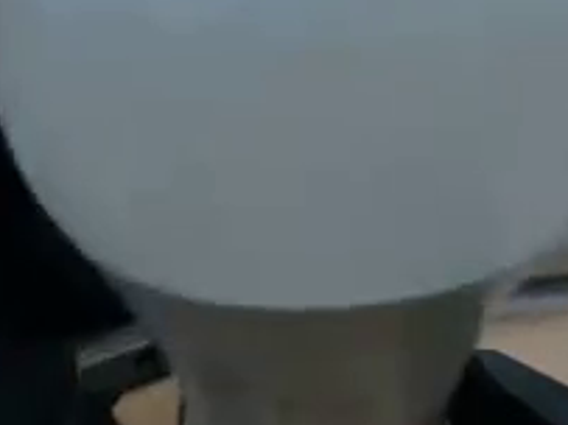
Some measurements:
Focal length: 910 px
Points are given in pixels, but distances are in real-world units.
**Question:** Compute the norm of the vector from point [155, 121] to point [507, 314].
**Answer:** The direct distance between point [155, 121] and point [507, 314] works out to 46.4 centimetres.

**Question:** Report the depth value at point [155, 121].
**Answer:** The distance between the lens and point [155, 121] is 7.0 centimetres.

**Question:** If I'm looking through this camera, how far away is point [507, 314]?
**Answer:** The depth at point [507, 314] is 51.1 centimetres.

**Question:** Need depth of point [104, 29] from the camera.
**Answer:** Point [104, 29] appears at a camera distance of 6.9 centimetres.

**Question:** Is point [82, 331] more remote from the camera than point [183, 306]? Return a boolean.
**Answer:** True

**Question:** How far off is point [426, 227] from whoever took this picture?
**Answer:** The photo places point [426, 227] at a depth of 7.2 centimetres.

